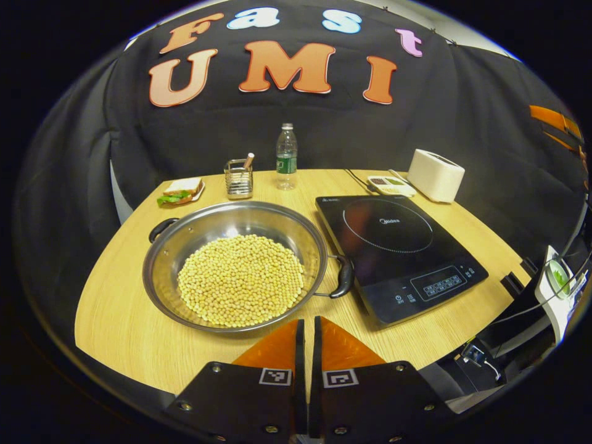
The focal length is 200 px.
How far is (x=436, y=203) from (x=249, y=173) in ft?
2.111

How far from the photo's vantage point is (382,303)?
0.228m

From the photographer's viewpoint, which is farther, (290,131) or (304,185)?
(304,185)

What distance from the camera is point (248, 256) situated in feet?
1.108

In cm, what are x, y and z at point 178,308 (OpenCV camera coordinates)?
(-16.6, 13.5, 21.5)

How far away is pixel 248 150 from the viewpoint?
0.796 meters

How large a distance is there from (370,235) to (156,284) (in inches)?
14.85

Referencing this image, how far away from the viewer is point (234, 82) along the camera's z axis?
1.888ft

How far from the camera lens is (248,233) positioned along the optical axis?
384 millimetres

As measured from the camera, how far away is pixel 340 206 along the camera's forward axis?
17.33 inches

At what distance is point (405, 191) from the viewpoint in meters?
0.600

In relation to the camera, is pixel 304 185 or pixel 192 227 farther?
pixel 304 185

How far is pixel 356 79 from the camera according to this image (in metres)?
0.594

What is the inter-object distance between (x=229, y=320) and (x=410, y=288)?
0.876 ft

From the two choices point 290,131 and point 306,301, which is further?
point 290,131

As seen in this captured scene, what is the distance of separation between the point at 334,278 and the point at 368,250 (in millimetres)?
81

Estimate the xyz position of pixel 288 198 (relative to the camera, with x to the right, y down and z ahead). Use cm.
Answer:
(-2.1, -8.0, 58.2)

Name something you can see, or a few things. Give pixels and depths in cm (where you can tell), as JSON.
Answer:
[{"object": "wide steel pot", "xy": [233, 265], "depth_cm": 31.8}, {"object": "black induction cooktop", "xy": [399, 253], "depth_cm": 31.0}, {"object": "water bottle", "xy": [286, 155]}, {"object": "white toaster", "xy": [435, 175], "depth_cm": 53.4}, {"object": "plate", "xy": [198, 195], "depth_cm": 56.3}, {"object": "wire holder", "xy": [238, 179]}]
